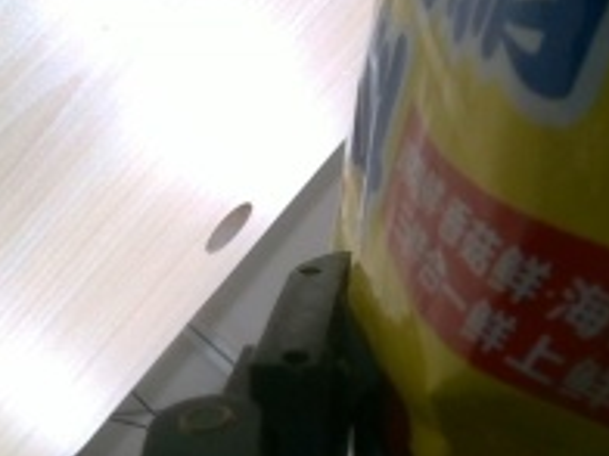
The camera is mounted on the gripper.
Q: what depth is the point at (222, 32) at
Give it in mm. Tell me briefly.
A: 351 mm from the camera.
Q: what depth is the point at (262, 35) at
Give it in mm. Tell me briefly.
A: 385 mm from the camera.
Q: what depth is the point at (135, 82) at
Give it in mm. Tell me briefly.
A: 324 mm from the camera.
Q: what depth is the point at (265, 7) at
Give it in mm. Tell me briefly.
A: 365 mm from the camera.
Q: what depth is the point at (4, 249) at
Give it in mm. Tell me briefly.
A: 340 mm from the camera.
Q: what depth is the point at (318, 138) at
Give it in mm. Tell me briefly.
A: 600 mm from the camera.
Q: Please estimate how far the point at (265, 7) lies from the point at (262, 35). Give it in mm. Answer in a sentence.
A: It comes to 22 mm.
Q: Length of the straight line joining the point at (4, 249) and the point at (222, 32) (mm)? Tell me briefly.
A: Around 147 mm.
